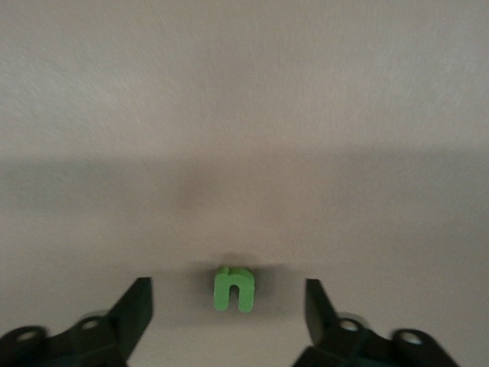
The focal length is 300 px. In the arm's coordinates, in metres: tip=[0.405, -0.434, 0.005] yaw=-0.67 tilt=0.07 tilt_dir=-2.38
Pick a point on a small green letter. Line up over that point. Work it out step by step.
Small green letter: at (221, 289)
Where the gripper would land: (228, 296)
Error right in the picture ≈ -0.004 m
Error up in the picture ≈ 0.005 m
Picture right, in the arm's axes = (cos(yaw), sin(yaw)) = (cos(-0.67), sin(-0.67)) = (0.784, -0.621)
Picture up, in the arm's axes = (-sin(yaw), cos(yaw)) = (0.621, 0.784)
Move = error right × picture right + error up × picture up = -0.004 × (0.784, -0.621) + 0.005 × (0.621, 0.784) = (0.000, 0.006) m
Goal = tip + move = (0.405, -0.434) + (0.000, 0.006) = (0.405, -0.428) m
Length of the move = √(0.000² + 0.006²) = 0.006 m
Lined up already (within 0.02 m)? 0.006 < 0.02, so yes
